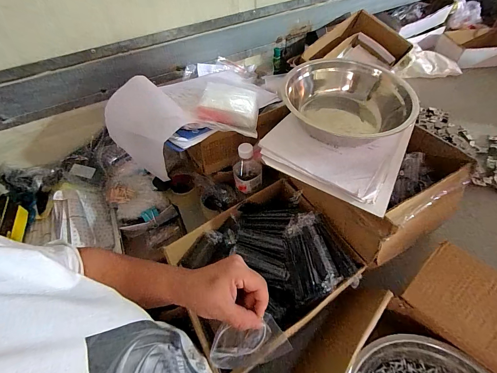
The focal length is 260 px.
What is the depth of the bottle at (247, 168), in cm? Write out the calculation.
Edge pixels: (247, 142), (246, 194)
True size: about 11.8 cm
Apparent size = sqrt((247 - 246)^2 + (194 - 142)^2) = 52 px
Depth = focal length * true size / apparent size = 260 * 11.8 / 52 = 59.0 cm
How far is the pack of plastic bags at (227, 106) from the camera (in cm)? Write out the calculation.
Edge pixels: (200, 97), (257, 116)
True size: about 13.3 cm
Apparent size = sqrt((257 - 200)^2 + (116 - 97)^2) = 60 px
Depth = focal length * true size / apparent size = 260 * 13.3 / 60 = 57.6 cm
